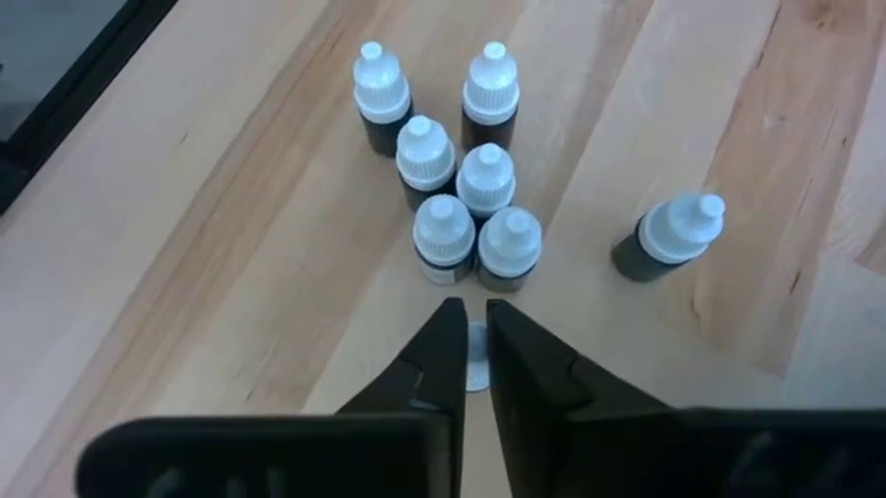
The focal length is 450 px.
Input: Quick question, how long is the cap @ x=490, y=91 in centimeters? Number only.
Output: 2.5
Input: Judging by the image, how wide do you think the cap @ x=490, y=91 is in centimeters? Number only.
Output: 1.6
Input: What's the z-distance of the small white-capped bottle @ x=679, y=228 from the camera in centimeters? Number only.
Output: 11.8
